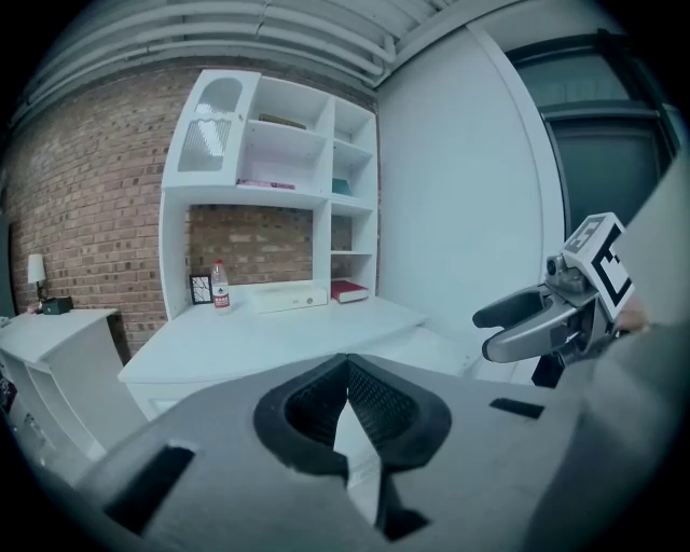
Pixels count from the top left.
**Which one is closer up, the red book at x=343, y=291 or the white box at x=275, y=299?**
The white box

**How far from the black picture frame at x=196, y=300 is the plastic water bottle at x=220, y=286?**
Around 302 mm

